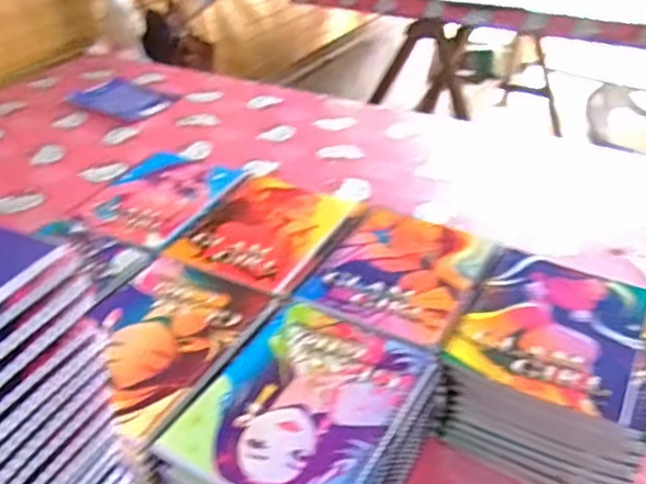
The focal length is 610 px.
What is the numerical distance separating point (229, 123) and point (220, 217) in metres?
0.56

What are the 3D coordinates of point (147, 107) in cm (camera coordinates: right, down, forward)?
(-37.1, -28.5, 129.4)

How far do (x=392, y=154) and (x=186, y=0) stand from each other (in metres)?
1.05

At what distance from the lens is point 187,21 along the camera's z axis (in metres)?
1.88

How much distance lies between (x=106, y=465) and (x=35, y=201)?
0.77m

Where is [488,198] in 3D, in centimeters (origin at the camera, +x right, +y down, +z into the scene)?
(27.4, -7.2, 104.9)

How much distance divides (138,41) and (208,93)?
50.7 cm

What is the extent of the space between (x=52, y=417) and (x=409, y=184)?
84.8cm

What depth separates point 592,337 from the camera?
1.848 feet

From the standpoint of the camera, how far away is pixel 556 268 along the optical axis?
65.5 centimetres

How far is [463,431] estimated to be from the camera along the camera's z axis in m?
0.58

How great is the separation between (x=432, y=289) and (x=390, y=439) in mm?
186

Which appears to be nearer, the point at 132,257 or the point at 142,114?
the point at 132,257

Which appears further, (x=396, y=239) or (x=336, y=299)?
(x=396, y=239)

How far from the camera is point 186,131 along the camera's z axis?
1.22m

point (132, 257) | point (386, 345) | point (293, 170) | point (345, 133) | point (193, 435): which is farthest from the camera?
point (345, 133)

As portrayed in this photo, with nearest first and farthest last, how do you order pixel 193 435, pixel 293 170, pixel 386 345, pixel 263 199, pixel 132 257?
pixel 193 435 < pixel 386 345 < pixel 132 257 < pixel 263 199 < pixel 293 170

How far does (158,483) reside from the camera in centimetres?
48.7

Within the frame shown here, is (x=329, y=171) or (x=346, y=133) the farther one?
(x=346, y=133)

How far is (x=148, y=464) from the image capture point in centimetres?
46.5

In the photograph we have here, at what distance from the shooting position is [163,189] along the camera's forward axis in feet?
2.56

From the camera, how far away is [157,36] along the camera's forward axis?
1721 mm

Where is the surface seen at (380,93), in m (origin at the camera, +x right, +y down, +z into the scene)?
(0.210, -0.546, 2.331)
